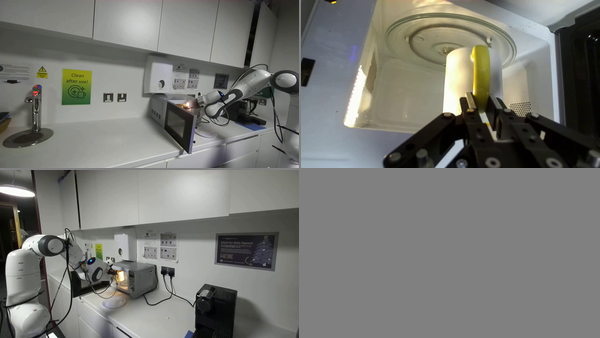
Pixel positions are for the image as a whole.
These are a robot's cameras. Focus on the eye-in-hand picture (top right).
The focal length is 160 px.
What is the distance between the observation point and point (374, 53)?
0.819 feet

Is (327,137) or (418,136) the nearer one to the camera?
(418,136)

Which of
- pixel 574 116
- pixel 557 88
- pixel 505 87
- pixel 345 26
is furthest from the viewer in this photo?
pixel 505 87

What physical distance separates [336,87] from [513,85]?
332mm

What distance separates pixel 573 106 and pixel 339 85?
30.5cm

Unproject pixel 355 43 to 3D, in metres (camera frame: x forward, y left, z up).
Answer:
(0.165, 0.095, 0.041)

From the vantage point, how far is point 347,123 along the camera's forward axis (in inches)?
6.26

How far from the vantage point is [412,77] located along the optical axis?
461mm

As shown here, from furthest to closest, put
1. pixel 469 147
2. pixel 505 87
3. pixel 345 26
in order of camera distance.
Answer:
pixel 505 87 > pixel 345 26 > pixel 469 147

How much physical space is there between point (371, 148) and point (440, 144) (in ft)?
0.278

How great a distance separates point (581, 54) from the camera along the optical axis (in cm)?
24.3

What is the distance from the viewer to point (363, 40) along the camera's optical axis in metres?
0.169

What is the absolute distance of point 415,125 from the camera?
17.83 inches

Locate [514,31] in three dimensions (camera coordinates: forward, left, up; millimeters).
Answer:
(266, -110, 87)

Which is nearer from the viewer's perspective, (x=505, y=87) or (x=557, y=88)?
(x=557, y=88)

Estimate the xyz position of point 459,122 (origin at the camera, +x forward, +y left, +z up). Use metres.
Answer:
(0.121, -0.008, -0.030)

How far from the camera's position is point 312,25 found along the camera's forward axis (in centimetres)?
15.3

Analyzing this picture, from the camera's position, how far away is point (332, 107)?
14.7cm

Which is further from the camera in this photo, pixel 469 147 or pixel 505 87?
pixel 505 87

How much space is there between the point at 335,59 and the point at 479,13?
7.60 inches

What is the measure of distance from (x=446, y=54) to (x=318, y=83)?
251mm

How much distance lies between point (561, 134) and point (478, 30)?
0.205 m

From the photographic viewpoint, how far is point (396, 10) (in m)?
0.241
